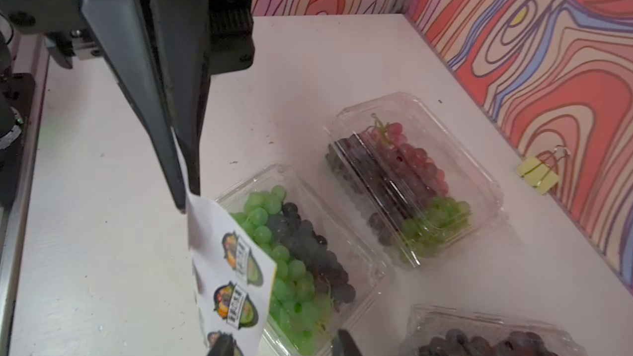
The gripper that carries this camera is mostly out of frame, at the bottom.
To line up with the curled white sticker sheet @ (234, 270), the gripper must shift left.
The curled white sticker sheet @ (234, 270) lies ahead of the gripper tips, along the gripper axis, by 3.1 cm.
